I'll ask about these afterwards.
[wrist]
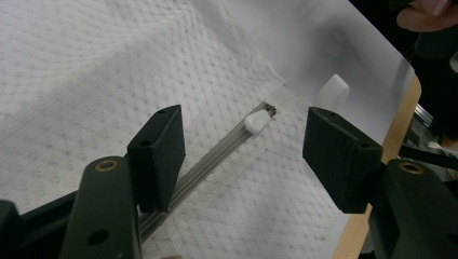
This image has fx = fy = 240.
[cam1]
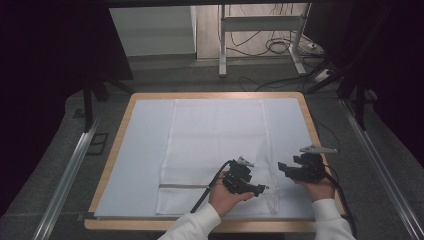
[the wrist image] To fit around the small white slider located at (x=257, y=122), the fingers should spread 13 mm.
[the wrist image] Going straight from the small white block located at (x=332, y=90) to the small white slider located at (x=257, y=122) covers 53 mm.
